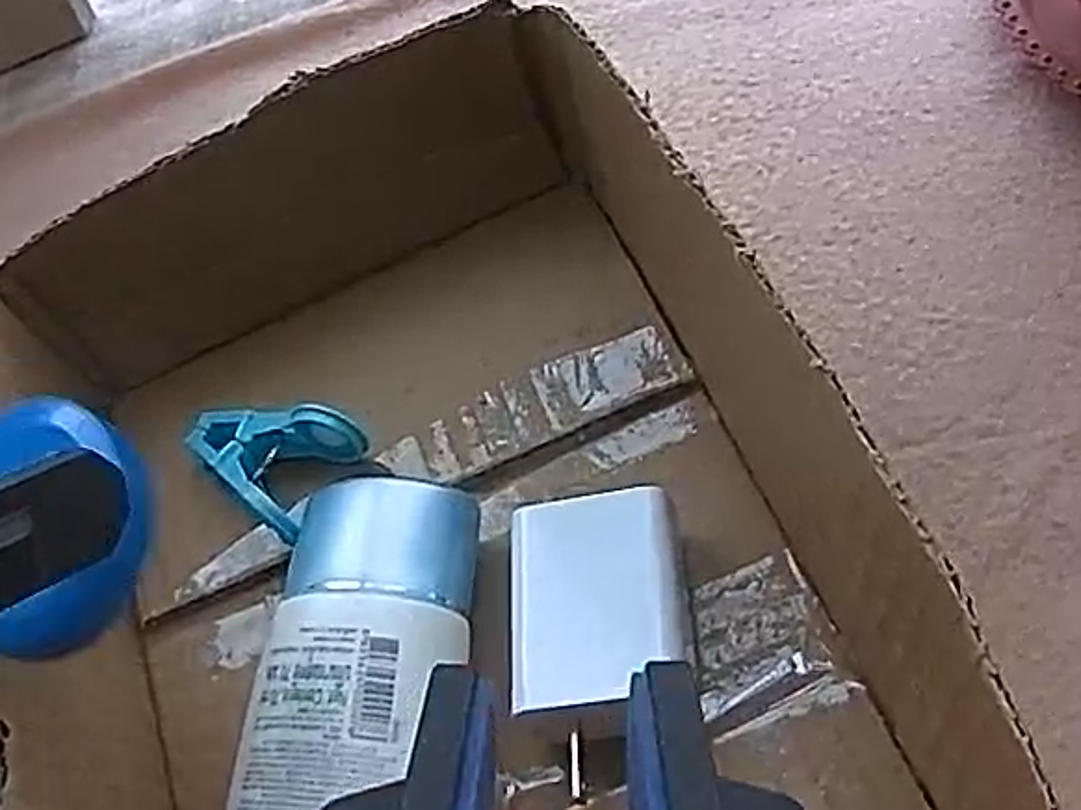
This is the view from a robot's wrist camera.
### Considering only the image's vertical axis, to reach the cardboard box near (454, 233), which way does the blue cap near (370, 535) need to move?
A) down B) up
B)

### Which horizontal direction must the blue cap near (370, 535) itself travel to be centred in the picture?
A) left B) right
B)

